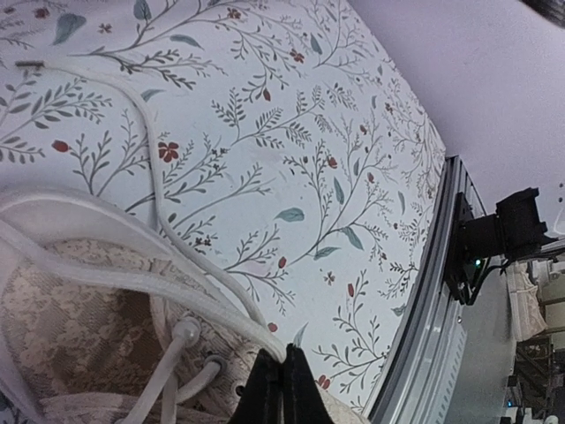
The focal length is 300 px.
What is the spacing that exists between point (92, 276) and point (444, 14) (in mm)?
570

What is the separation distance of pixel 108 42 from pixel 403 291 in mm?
325

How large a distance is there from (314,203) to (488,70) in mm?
449

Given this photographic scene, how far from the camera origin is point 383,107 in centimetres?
36.0

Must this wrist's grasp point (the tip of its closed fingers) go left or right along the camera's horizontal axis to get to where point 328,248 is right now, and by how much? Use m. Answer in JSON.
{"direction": "right", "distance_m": 0.037}

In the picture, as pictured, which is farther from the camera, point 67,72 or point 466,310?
point 466,310

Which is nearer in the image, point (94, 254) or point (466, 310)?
point (94, 254)

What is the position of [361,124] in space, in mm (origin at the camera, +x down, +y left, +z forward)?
(-90, -88, 309)

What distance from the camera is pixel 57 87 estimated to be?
5.09 inches

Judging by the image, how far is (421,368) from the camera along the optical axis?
26.5 cm

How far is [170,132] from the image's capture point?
0.170 metres

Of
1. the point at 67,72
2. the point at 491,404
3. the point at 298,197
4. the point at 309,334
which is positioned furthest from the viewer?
the point at 491,404

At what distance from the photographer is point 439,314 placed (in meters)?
0.312

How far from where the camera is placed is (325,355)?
0.194 m

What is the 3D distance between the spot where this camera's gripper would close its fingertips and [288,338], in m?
0.092

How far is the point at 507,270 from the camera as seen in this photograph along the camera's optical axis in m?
0.604

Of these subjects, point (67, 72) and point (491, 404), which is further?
point (491, 404)

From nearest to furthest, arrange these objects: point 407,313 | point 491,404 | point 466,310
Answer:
point 407,313, point 466,310, point 491,404

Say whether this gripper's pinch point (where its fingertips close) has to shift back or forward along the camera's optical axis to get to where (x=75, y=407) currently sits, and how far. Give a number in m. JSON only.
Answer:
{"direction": "back", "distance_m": 0.028}

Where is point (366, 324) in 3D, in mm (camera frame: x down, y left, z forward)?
(96, -72, 229)

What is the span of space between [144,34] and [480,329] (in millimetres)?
589

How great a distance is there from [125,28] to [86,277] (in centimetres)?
17.4

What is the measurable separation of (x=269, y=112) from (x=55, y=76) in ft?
0.511

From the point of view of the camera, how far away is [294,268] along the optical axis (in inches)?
7.86

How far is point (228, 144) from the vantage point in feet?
0.635

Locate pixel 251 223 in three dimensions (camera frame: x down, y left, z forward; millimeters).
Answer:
(10, 18, 188)

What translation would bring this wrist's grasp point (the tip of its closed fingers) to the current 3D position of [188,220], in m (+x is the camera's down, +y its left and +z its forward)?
(-0.045, 0.051, 0.069)
